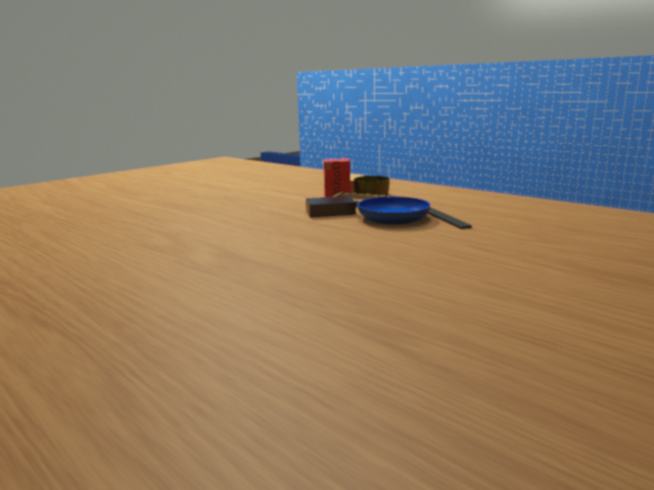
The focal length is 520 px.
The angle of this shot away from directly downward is 73 deg.
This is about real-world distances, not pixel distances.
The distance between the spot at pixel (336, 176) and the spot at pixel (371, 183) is 6.1 centimeters.
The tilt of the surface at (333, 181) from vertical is 0 deg.
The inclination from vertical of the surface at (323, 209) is 1 deg.
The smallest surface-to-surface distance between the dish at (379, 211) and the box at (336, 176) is 10.5 centimeters.
